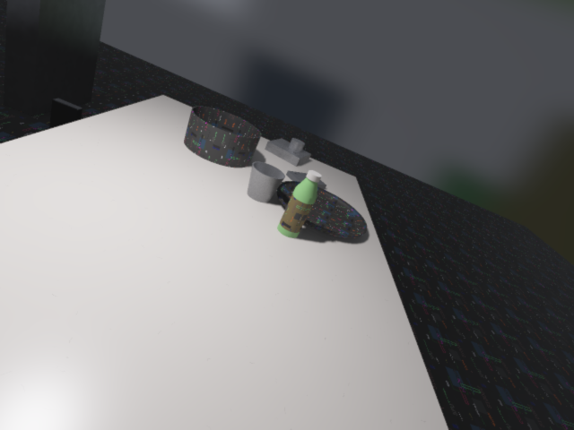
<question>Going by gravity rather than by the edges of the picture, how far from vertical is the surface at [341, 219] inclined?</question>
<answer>90°</answer>
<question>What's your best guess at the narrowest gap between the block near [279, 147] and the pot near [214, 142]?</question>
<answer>5.7 inches</answer>
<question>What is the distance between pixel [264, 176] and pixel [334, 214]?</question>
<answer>10.5 inches</answer>
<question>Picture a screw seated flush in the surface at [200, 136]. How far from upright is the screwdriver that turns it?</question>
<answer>89°</answer>
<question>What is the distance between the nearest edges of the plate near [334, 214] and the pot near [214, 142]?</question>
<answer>5.0 inches</answer>
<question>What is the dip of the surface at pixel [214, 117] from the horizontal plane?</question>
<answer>89°</answer>
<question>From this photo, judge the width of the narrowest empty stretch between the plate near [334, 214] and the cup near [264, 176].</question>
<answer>0.5 inches</answer>
